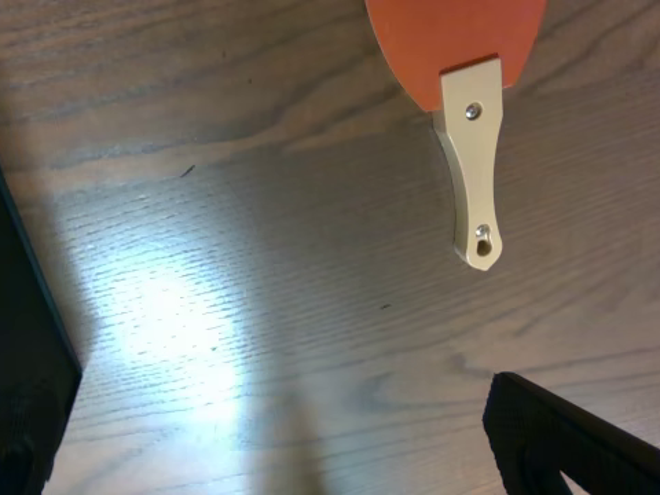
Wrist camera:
forward end effector travel left to the orange scraper at pixel (455, 41) (millimeters) = 182
the orange scraper at pixel (455, 41) left/right of gripper = right
